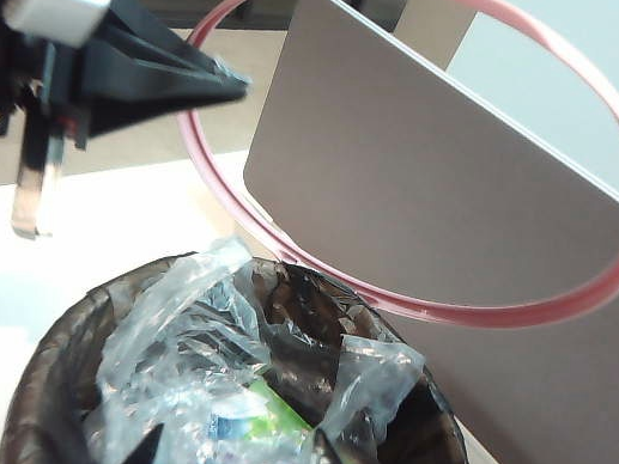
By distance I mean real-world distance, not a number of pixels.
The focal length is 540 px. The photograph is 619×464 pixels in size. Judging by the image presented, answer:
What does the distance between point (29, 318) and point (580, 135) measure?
1813 mm

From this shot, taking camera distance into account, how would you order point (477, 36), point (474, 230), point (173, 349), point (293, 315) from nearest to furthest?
point (173, 349), point (293, 315), point (474, 230), point (477, 36)

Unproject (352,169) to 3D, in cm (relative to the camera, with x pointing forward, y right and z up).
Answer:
(69.1, 5.5, 8.0)

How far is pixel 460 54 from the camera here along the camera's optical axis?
1791 millimetres

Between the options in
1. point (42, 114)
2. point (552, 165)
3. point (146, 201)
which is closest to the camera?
point (42, 114)

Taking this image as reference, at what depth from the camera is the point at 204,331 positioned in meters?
0.34

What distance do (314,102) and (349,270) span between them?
0.23 m

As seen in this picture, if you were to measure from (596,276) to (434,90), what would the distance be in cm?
24.3

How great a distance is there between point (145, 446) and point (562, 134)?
6.654 feet

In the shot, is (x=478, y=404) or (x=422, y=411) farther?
(x=478, y=404)

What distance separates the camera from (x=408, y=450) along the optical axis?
34.6 cm

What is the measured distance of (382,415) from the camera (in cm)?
32.5

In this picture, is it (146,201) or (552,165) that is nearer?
(552,165)

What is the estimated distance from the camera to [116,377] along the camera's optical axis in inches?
9.78

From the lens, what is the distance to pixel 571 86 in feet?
5.86

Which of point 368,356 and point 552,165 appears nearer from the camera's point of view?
point 368,356

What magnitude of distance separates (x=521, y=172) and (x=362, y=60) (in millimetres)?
230

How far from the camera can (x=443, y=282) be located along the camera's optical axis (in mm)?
627

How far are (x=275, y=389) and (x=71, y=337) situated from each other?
0.534 feet

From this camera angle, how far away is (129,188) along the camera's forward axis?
2.648ft

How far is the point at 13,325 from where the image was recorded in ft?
1.88

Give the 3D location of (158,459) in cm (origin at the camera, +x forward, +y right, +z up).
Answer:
(9.0, -2.5, -3.8)

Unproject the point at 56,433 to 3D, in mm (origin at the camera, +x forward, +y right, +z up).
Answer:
(269, -126, -100)
